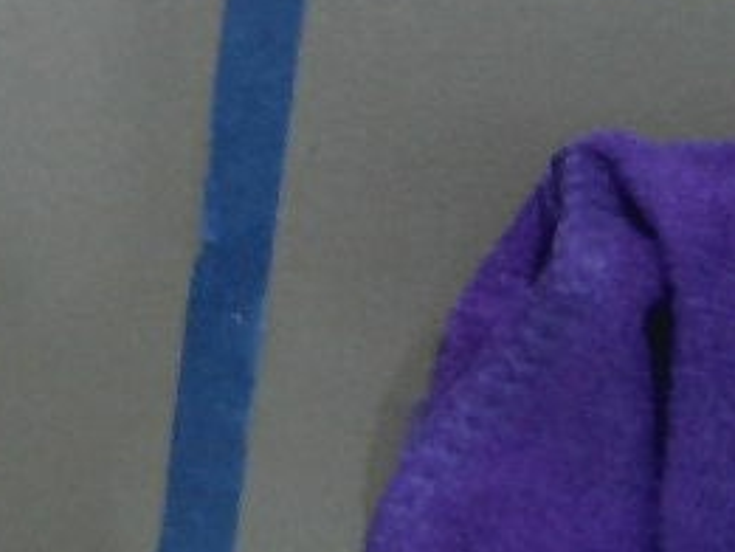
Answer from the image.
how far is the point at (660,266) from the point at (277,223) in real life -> ~5.0 cm.
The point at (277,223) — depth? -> ~17.2 cm.
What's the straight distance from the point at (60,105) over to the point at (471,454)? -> ~7.0 cm.
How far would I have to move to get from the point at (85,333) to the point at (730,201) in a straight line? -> ~8.6 cm.
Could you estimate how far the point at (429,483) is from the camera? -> ~17.2 cm.
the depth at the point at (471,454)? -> ~17.1 cm.
